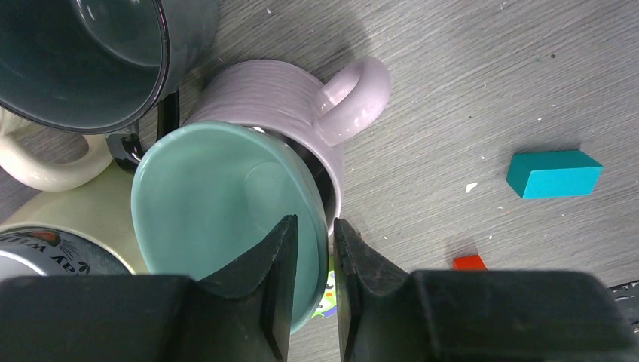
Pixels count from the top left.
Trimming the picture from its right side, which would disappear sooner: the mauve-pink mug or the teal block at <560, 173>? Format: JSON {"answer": "the teal block"}
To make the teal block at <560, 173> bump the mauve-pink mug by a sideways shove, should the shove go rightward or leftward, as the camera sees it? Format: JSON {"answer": "leftward"}
